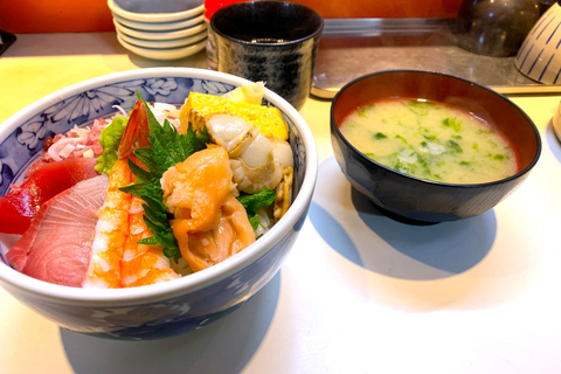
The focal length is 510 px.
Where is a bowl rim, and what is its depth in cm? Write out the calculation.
Position in the image: (433, 181)
Edge pixels: (330, 109), (540, 153)
Span in the image = sqrt((540 - 330)^2 + (153 - 109)^2) = 215 px
Physical span ≈ 10.9 cm
Depth = focal length * physical span / span in the image = 510 * 10.9 / 215 = 25.9 cm
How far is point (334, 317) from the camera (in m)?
0.27
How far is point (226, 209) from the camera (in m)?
0.23
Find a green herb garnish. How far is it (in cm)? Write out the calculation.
Position in the image: (157, 167)
Edge pixels: (153, 244), (166, 119)
Span in the image = sqrt((166 - 153)^2 + (244 - 119)^2) = 126 px
Physical span ≈ 5.8 cm
Depth = focal length * physical span / span in the image = 510 * 5.8 / 126 = 23.5 cm
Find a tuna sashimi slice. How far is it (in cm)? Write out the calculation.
Position in the image: (61, 235)
Edge pixels: (34, 277), (101, 175)
Span in the image = sqrt((101 - 34)^2 + (277 - 175)^2) = 122 px
Physical span ≈ 5.5 cm
Depth = focal length * physical span / span in the image = 510 * 5.5 / 122 = 23.0 cm
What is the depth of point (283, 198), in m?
0.24
